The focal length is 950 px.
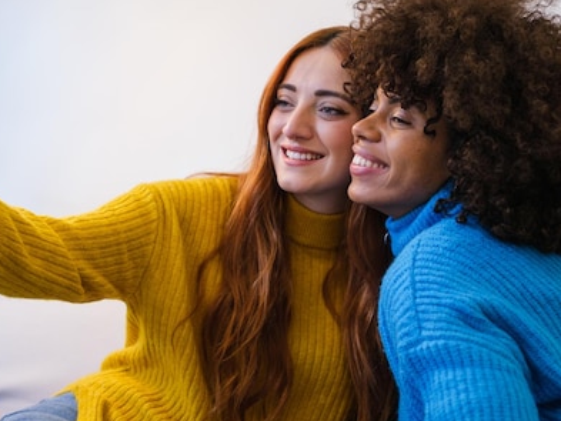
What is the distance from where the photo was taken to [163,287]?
5.05 ft

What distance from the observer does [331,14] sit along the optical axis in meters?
2.20

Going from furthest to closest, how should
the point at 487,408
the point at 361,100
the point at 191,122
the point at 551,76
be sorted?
the point at 191,122 → the point at 361,100 → the point at 551,76 → the point at 487,408

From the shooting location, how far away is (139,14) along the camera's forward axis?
2.38 metres

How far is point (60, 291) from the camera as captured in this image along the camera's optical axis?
1.39 m

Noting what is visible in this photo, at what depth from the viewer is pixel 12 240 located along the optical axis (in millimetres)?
1290

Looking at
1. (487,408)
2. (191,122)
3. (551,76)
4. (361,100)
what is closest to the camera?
(487,408)

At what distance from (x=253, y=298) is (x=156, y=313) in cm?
16

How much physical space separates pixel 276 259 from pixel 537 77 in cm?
55

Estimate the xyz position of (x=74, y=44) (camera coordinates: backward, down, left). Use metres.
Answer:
(-2.45, -0.43, 0.53)

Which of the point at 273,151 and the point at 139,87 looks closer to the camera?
the point at 273,151

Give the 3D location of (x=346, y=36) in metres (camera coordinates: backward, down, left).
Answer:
(-1.61, -0.30, -0.11)

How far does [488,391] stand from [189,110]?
1.45 m

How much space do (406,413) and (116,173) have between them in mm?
1368

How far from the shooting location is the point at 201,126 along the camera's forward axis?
2327mm

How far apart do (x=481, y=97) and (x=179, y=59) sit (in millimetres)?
1277

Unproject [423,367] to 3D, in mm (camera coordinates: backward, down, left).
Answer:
(-1106, 184, -167)

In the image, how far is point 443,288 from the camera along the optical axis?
1.11 meters

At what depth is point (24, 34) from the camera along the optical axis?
2495 millimetres

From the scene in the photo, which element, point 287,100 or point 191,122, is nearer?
point 287,100

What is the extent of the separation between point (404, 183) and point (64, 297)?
0.53m

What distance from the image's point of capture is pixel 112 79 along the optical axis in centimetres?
242
